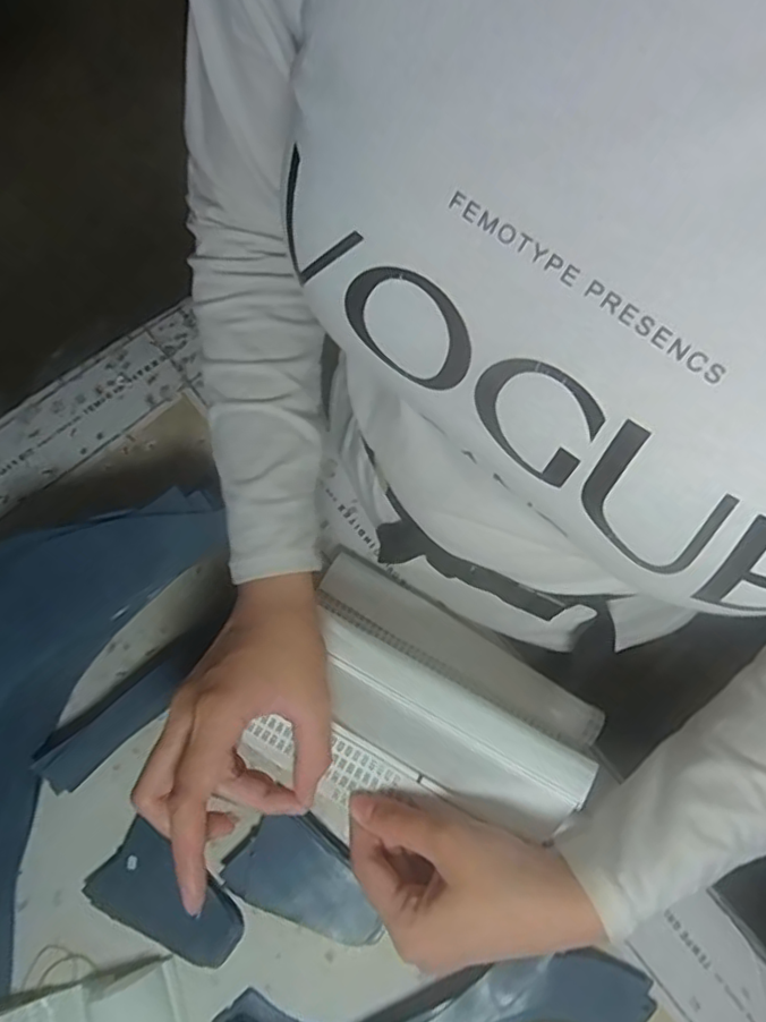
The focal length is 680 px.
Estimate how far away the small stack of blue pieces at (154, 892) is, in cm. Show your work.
Edge pixels: (111, 856), (232, 952)
True size ≈ 9.8 cm
Size in the image = √((232 − 111)² + (952 − 856)²) = 154 px
Distance from the camera = focal length × true size ÷ size in the image = 680 × 9.8 ÷ 154 = 43.3 cm
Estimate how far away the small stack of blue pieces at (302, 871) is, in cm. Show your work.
Edge pixels: (224, 860), (383, 928)
True size ≈ 11.0 cm
Size in the image = √((383 − 224)² + (928 − 860)²) = 173 px
Distance from the camera = focal length × true size ÷ size in the image = 680 × 11.0 ÷ 173 = 43.2 cm
